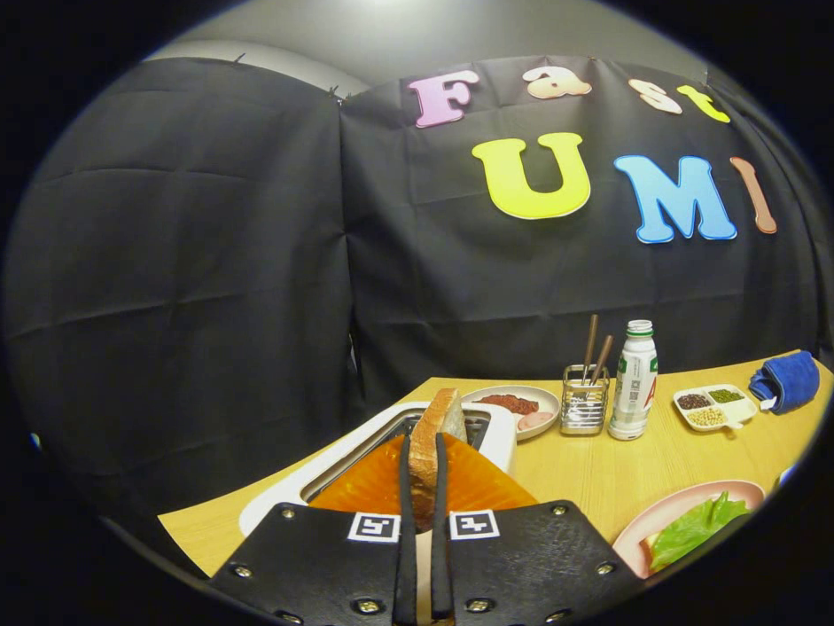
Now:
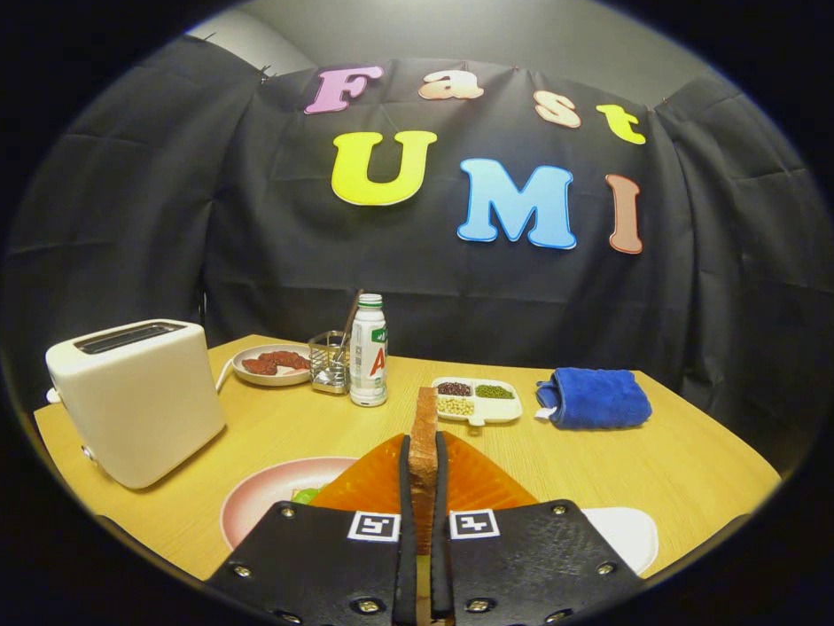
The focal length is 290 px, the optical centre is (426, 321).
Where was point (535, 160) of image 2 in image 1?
[674, 152]
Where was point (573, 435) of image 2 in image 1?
[778, 419]
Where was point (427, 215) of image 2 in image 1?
[601, 222]
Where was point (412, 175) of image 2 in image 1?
[577, 180]
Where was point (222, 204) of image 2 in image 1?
[359, 237]
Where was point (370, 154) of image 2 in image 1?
[522, 163]
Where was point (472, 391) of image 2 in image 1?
[710, 399]
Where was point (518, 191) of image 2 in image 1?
[675, 186]
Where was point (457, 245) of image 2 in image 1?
[640, 250]
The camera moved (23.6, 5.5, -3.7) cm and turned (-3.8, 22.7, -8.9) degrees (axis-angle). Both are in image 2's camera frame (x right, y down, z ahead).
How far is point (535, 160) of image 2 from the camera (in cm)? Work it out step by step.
Same point in image 1: (674, 152)
Lens distortion: too large to triangulate
Depth by eye: about 69.2 cm
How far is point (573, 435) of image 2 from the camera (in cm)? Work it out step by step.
Same point in image 1: (778, 419)
Lens distortion: too large to triangulate
Depth by eye: about 36.8 cm
